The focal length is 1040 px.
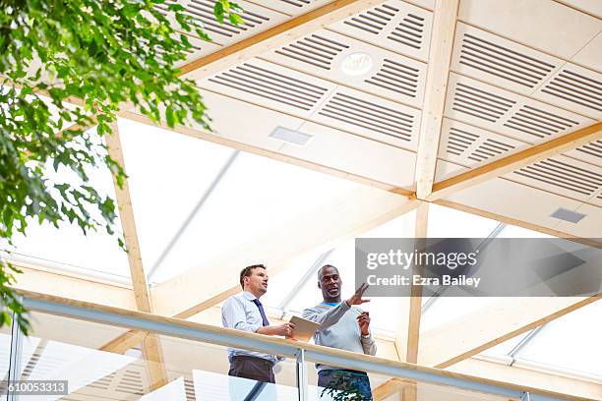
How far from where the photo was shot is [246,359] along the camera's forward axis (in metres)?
7.03

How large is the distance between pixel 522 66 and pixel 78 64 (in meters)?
8.14

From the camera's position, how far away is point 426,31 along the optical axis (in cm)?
1134

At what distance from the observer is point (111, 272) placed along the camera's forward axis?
15.7 meters

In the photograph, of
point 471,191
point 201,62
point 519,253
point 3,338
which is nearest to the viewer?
point 3,338

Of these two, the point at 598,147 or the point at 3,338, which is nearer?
the point at 3,338

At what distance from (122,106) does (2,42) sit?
7.32 meters

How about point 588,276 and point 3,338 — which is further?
point 588,276

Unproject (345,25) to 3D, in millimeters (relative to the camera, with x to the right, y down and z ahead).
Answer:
(483, -1896, 11219)

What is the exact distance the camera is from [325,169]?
44.7 ft

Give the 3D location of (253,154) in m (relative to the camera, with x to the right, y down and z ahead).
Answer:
(-0.67, -0.64, 14.57)

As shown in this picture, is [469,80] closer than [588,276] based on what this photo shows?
Yes

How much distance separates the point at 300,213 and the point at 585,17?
18.1 ft

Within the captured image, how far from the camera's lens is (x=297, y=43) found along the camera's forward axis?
1147 centimetres

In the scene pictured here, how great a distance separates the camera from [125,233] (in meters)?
13.6

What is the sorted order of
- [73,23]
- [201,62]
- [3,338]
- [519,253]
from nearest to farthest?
1. [73,23]
2. [3,338]
3. [201,62]
4. [519,253]

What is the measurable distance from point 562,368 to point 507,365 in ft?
3.75

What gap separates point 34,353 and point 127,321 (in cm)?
73

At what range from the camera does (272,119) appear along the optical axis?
12.6 metres

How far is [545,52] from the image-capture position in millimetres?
11688

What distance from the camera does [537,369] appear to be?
19.7 meters

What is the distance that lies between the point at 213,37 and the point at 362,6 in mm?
1640

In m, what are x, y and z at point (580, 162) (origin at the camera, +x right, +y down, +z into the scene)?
(3.66, -0.50, 13.60)
